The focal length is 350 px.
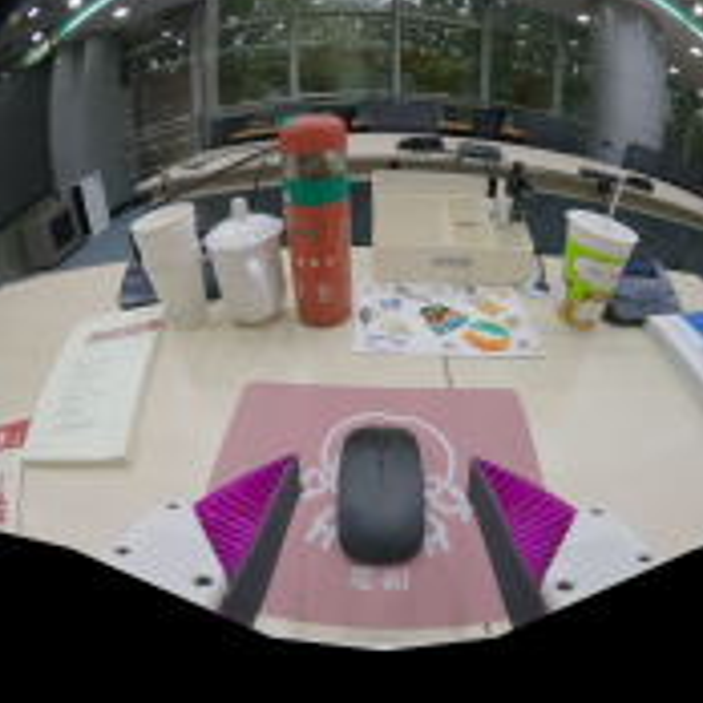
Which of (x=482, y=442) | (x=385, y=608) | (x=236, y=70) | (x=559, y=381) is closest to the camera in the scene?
(x=385, y=608)

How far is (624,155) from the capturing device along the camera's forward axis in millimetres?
2190

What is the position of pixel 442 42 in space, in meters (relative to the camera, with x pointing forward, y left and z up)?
(3.263, -1.118, 4.182)

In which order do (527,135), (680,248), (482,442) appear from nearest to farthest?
(482,442) → (680,248) → (527,135)

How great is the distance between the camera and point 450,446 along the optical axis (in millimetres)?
270

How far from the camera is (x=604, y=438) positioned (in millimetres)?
254

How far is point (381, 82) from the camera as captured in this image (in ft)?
12.07

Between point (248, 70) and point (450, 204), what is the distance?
192.68 inches

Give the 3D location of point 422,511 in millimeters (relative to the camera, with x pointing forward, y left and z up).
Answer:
(206, -43, -102)

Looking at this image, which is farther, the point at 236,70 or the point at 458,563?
the point at 236,70

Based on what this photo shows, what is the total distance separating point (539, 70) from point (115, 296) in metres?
5.78

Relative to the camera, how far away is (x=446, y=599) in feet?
0.58

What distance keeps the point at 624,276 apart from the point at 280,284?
48.2cm

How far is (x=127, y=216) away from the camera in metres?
3.62

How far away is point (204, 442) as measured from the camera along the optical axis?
28.4cm

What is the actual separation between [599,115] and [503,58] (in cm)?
188.5

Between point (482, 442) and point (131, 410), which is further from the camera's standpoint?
point (131, 410)

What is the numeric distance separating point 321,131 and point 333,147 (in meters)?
0.02

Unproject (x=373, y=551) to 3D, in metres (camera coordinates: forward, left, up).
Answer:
(0.194, -0.011, -0.124)

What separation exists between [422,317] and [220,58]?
522.6 centimetres

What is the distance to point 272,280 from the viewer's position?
0.38m

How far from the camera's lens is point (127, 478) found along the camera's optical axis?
0.816 ft

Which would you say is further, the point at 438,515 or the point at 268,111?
the point at 268,111
